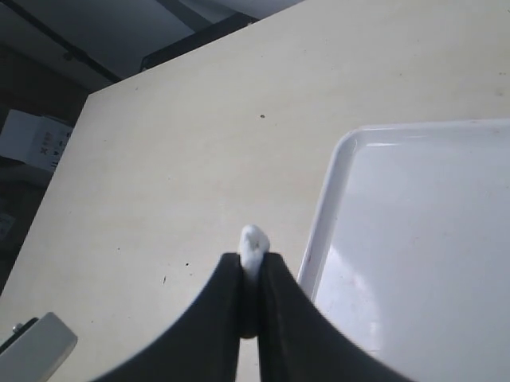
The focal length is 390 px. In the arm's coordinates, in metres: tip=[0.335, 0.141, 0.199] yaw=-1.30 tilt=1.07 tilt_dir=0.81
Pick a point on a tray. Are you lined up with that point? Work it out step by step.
Tray: pixel (406, 264)
Going straight down, the gripper lands at: (470, 340)
Gap right in the picture: about -0.033 m
Gap up in the picture: about 0.058 m
Picture right, in the arm's axes = (cos(yaw), sin(yaw)) = (cos(-1.30), sin(-1.30)) = (0.267, -0.964)
Picture up, in the arm's axes = (-sin(yaw), cos(yaw)) = (0.964, 0.267)
Move = gap right * picture right + gap up * picture up = -0.033 * (0.267, -0.964) + 0.058 * (0.964, 0.267) = (0.047, 0.047) m
Goal = tip + move = (0.335, 0.141) + (0.047, 0.047) = (0.382, 0.188) m
Distance to move = sqrt(0.047^2 + 0.047^2) = 0.066 m
Lined up (within 0.02 m)? 0.066 >= 0.02, so no
